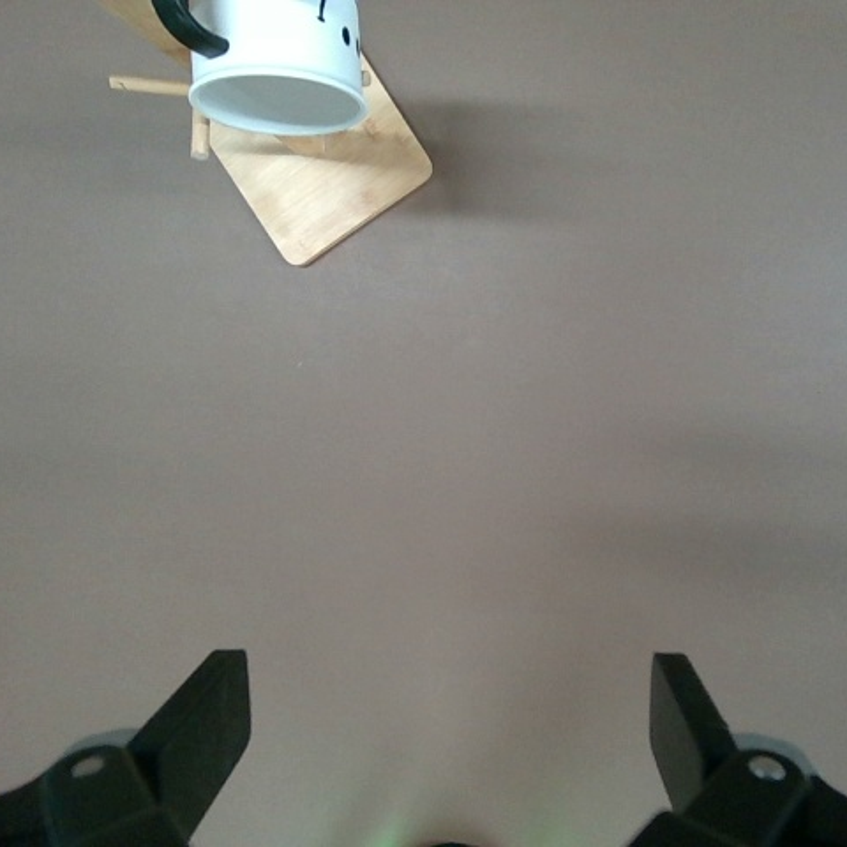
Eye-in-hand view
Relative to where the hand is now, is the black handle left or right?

left

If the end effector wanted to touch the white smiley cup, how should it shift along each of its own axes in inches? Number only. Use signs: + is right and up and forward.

(-3.8, +9.0, +7.6)

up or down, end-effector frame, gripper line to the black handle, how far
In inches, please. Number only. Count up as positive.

+9.1

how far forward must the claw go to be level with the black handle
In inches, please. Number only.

7.1

